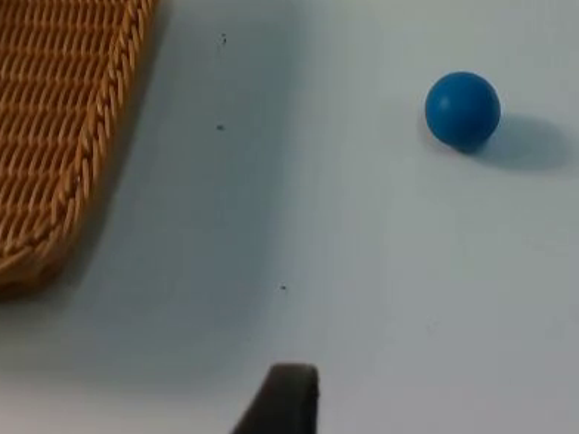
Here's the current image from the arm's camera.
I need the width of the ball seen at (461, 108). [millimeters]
My estimate is 42 millimeters.
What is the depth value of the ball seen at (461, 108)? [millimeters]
482 millimeters from the camera.
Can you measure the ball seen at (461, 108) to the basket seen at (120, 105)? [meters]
Best guess: 0.177 meters.
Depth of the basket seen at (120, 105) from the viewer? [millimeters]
Approximately 448 millimeters.
